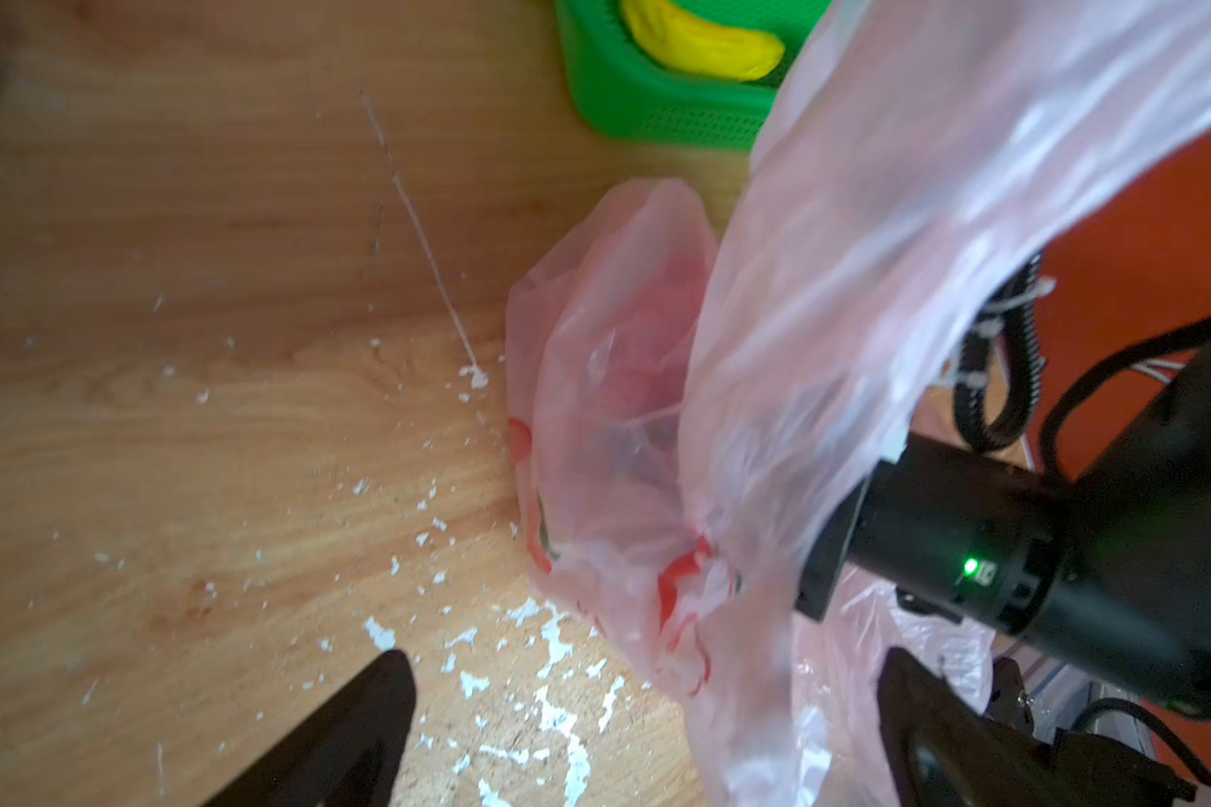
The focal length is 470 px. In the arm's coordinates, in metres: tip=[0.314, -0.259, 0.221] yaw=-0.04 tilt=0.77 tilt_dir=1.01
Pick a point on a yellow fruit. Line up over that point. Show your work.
Yellow fruit: at (698, 48)
Where the gripper would land: (485, 561)
Gap right in the image ≈ 0.131 m
Gap up in the image ≈ 0.348 m
Image right, in the arm's axes = (cos(yaw), sin(yaw)) = (cos(-0.04), sin(-0.04)) = (0.999, -0.040)
Image up, in the arm's axes = (-sin(yaw), cos(yaw)) = (0.040, 0.999)
Move = gap right × image right + gap up × image up = 0.131 × (0.999, -0.040) + 0.348 × (0.040, 0.999) = (0.145, 0.342) m
New position = tip + move = (0.314, -0.259) + (0.145, 0.342) = (0.459, 0.083) m
Length of the move = √(0.145² + 0.342²) = 0.371 m
Already lined up (within 0.02 m)? 0.371 ≥ 0.02, so no
